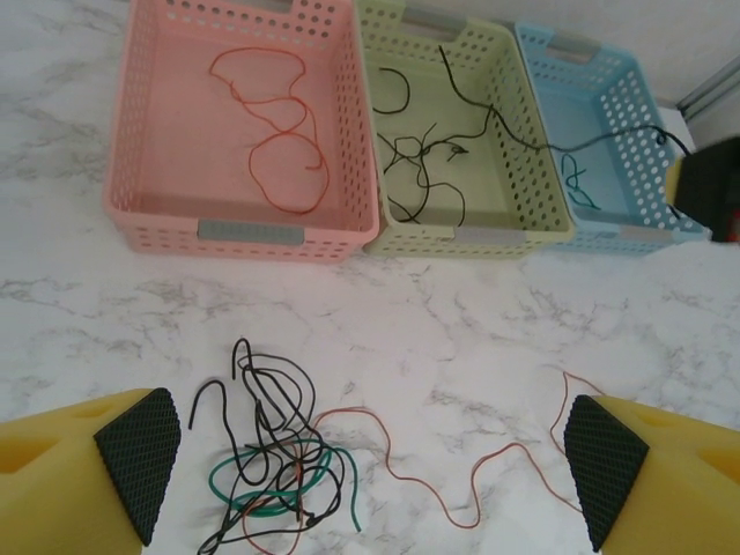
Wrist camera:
Input: how much to nudge the hand left or right for the pink basket at pixel <183, 193>
No need to be exact. Spell it out.
Output: Left eighteen centimetres.
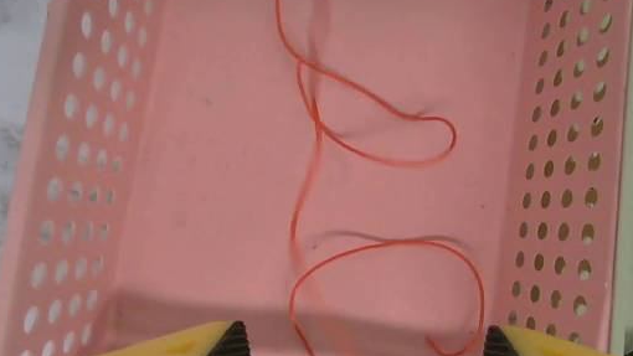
Input: how much to nudge the hand left or right for the pink basket at pixel <484, 15>
No need to be exact. Spell it out.
Output: Right six centimetres.
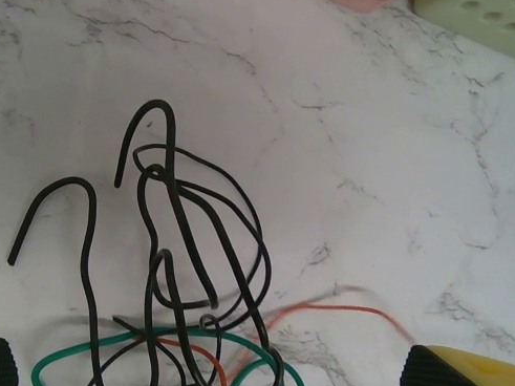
Input: how much to nudge the hand left or right for the pale green basket at pixel <498, 17>
No need to be exact. Spell it out.
Output: Right fourteen centimetres.
